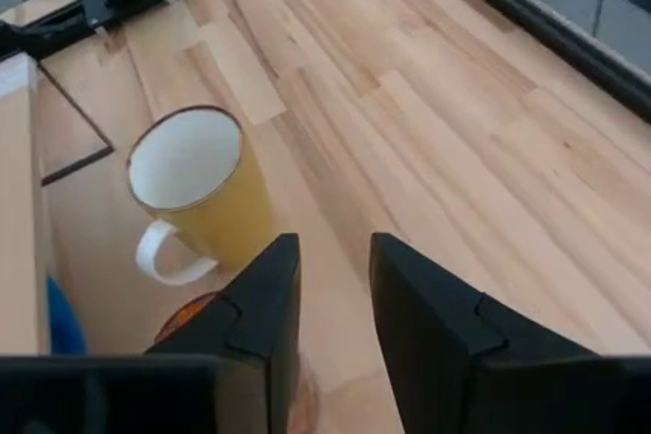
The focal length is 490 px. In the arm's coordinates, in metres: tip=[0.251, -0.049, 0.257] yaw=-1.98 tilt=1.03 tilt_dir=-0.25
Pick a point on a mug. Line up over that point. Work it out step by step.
Mug: at (198, 195)
Where the gripper would land: below the picture
Gap right in the picture ≈ -0.126 m
Gap up in the picture ≈ 0.146 m
Picture right, in the arm's axes = (cos(yaw), sin(yaw)) = (cos(-1.98), sin(-1.98)) = (-0.398, -0.917)
Picture up, in the arm's axes = (-sin(yaw), cos(yaw)) = (0.917, -0.398)
Move = gap right × picture right + gap up × picture up = -0.126 × (-0.398, -0.917) + 0.146 × (0.917, -0.398) = (0.184, 0.057) m
Target = tip + move = (0.251, -0.049) + (0.184, 0.057) = (0.435, 0.008) m
Length of the move = √(0.184² + 0.057²) = 0.193 m
Lined up before the move (within 0.02 m)? 0.193 ≥ 0.02, so no
